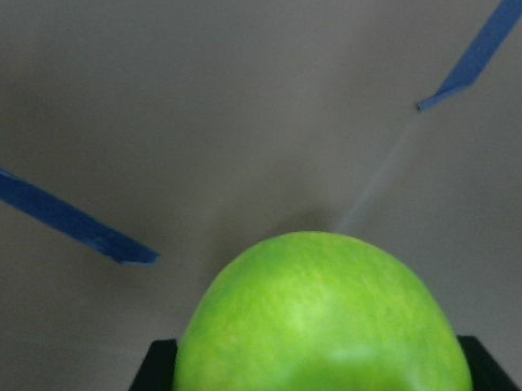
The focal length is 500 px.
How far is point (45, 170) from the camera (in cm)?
16.9
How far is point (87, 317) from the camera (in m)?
0.181
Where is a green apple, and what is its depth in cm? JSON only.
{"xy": [316, 333], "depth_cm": 11.6}
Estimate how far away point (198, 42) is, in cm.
16.7
